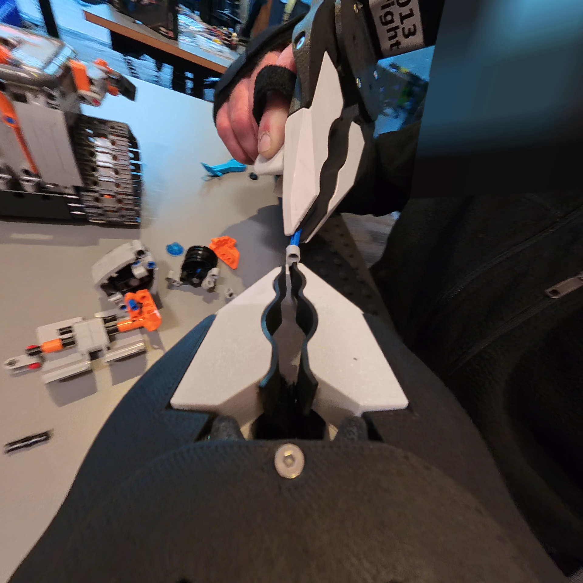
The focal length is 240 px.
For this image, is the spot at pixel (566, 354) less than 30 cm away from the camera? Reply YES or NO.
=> YES
